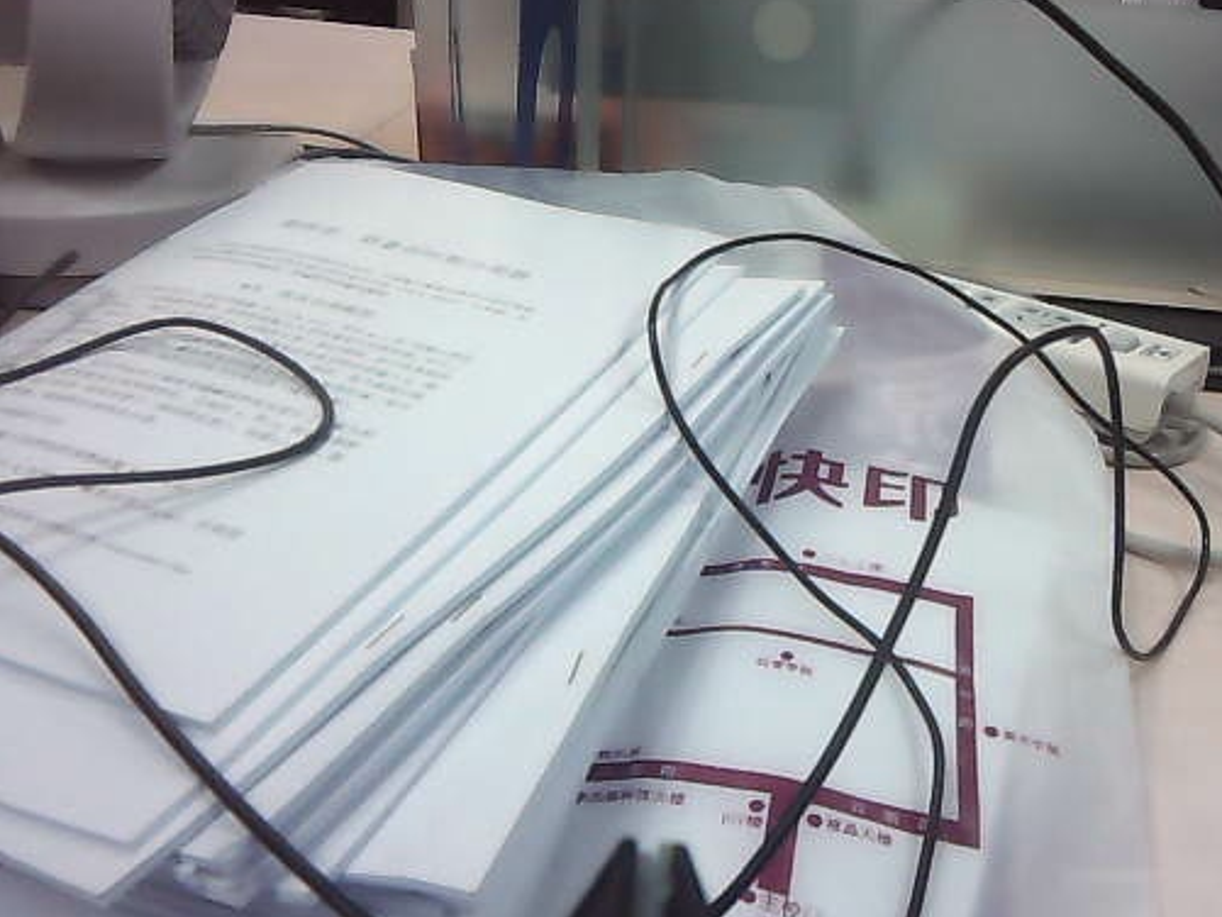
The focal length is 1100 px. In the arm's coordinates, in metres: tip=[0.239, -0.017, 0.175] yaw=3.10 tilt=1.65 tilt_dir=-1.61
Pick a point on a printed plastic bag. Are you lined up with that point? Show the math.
Printed plastic bag: at (886, 684)
Going straight down, the gripper lands: below the image
Offset right in the image ≈ 0.048 m
Offset up in the image ≈ 0.179 m
Image right, in the arm's axes = (cos(yaw), sin(yaw)) = (cos(3.10), sin(3.10)) = (-0.999, 0.042)
Image up, in the arm's axes = (-sin(yaw), cos(yaw)) = (-0.042, -0.999)
Move = offset right * image right + offset up * image up = 0.048 * (-0.999, 0.042) + 0.179 * (-0.042, -0.999) = (-0.055, -0.177) m
Goal = tip + move = (0.239, -0.017) + (-0.055, -0.177) = (0.184, -0.194) m
Distance to move = sqrt((-0.055)^2 + (-0.177)^2) = 0.185 m
Lined up (within 0.02 m)? 0.185 >= 0.02, so no
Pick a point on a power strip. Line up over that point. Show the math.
Power strip: at (1130, 352)
Going straight down, the gripper lands: below the image
Offset right in the image ≈ 0.173 m
Offset up in the image ≈ 0.390 m
Image right, in the arm's axes = (cos(yaw), sin(yaw)) = (cos(3.10), sin(3.10)) = (-0.999, 0.042)
Image up, in the arm's axes = (-sin(yaw), cos(yaw)) = (-0.042, -0.999)
Move = offset right * image right + offset up * image up = 0.173 * (-0.999, 0.042) + 0.390 * (-0.042, -0.999) = (-0.189, -0.382) m
Goal = tip + move = (0.239, -0.017) + (-0.189, -0.382) = (0.050, -0.399) m
Distance to move = sqrt((-0.189)^2 + (-0.382)^2) = 0.426 m
Lined up already (within 0.02 m)? 0.426 >= 0.02, so no
